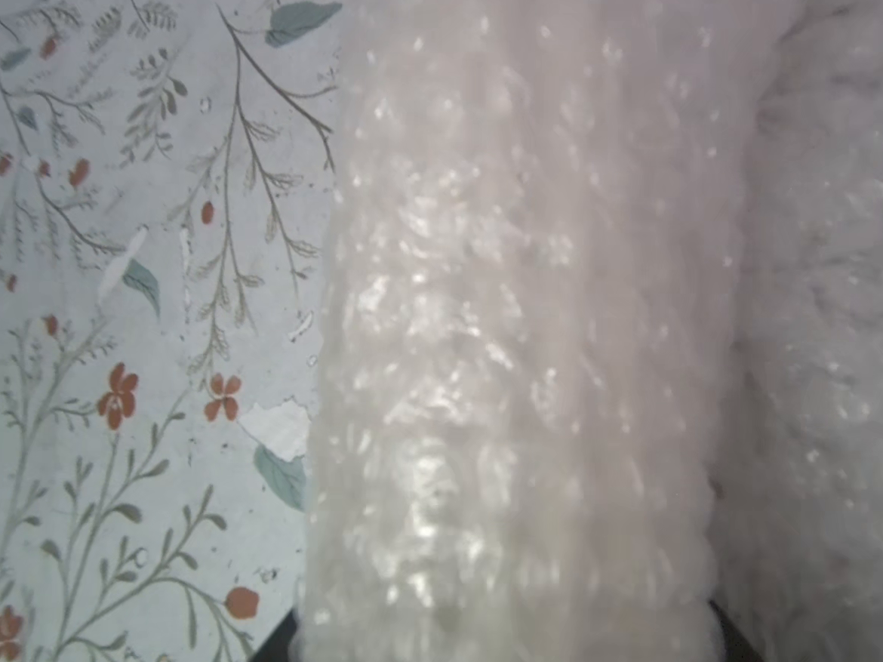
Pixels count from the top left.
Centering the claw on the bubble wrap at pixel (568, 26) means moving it 0.8 centimetres to the right and 9.1 centimetres up.
